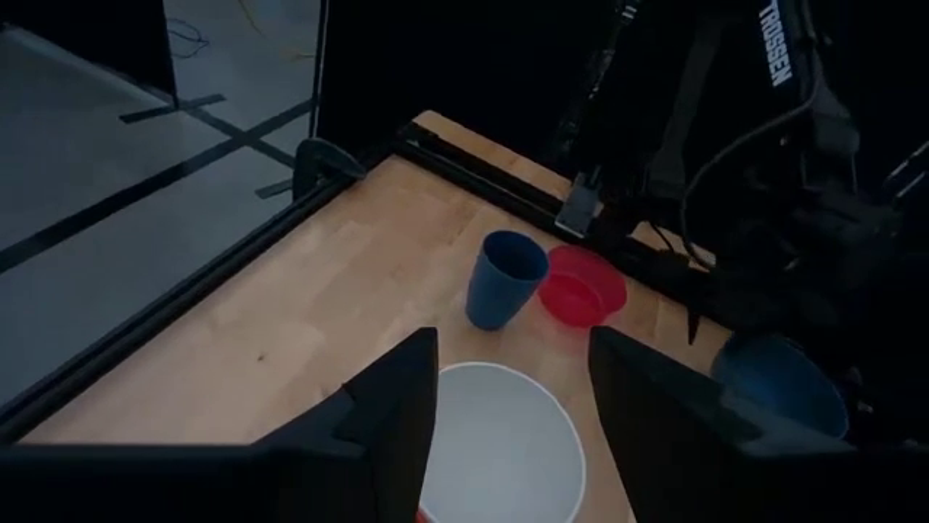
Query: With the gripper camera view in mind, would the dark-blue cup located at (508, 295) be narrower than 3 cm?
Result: No.
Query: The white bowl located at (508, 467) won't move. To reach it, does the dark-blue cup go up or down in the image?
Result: Down.
